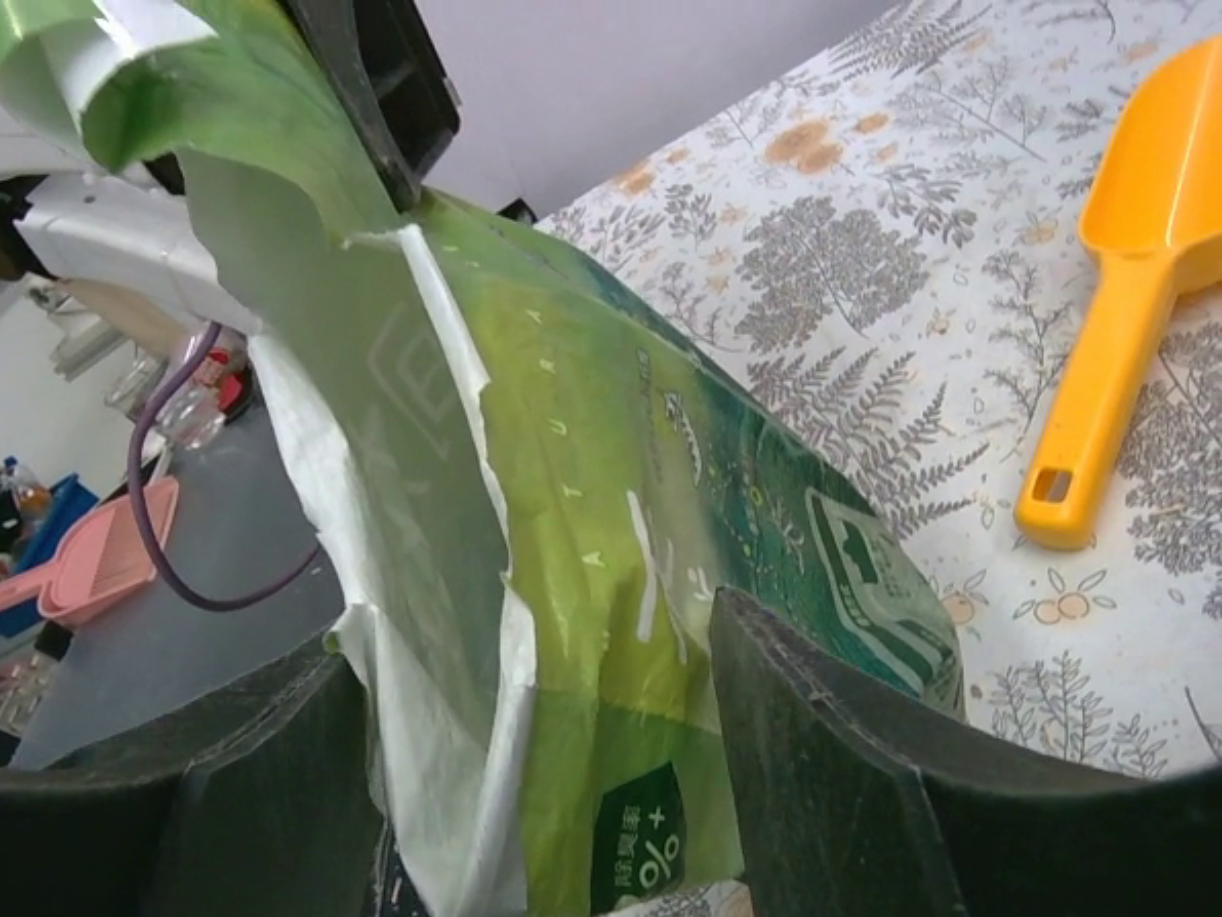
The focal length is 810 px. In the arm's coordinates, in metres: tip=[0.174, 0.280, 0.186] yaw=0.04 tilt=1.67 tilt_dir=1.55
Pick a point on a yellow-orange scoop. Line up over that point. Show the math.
Yellow-orange scoop: pixel (1151, 220)
Where the gripper would land: (851, 906)
Error right in the image ~ 0.180 m
Error up in the image ~ 0.192 m
Image right, in the arm's axes = (cos(yaw), sin(yaw)) = (cos(0.04), sin(0.04)) = (0.999, 0.040)
Image up, in the arm's axes = (-sin(yaw), cos(yaw)) = (-0.040, 0.999)
Move = error right * image right + error up * image up = 0.180 * (0.999, 0.040) + 0.192 * (-0.040, 0.999) = (0.172, 0.199) m
Goal = tip + move = (0.174, 0.280) + (0.172, 0.199) = (0.346, 0.479) m
Length of the move = sqrt(0.172**2 + 0.199**2) = 0.263 m
Lined up before the move (within 0.02 m)? 0.263 >= 0.02, so no
